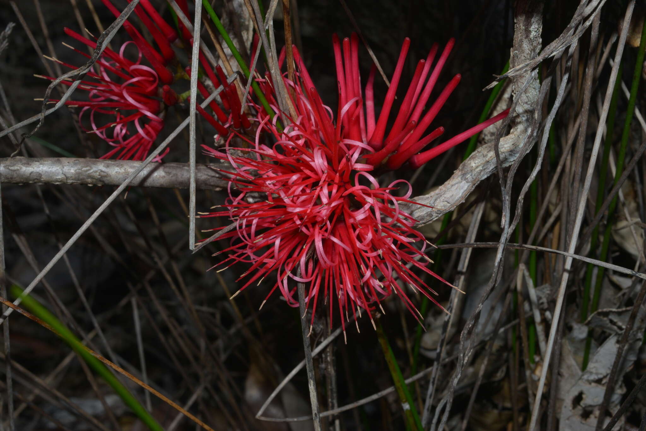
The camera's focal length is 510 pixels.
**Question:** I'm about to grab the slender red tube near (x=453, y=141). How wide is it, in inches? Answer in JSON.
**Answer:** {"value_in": 0.1}

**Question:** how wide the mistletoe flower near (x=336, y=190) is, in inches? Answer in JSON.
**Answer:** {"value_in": 3.9}

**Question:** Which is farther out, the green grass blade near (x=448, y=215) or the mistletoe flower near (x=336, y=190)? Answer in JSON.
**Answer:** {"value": "green grass blade"}

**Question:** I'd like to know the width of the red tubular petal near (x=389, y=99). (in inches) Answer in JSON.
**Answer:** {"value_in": 0.1}

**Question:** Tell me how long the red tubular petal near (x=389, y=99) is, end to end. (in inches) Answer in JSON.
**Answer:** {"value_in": 1.6}

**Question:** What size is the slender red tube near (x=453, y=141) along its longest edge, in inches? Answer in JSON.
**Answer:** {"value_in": 1.6}

